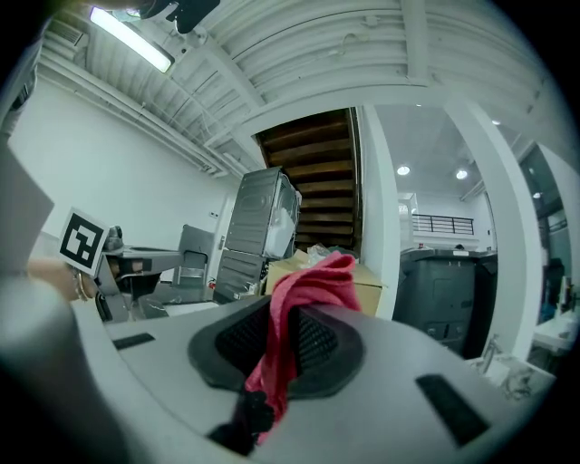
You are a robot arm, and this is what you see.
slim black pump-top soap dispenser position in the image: no slim black pump-top soap dispenser visible
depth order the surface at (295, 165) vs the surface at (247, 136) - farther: the surface at (295, 165)
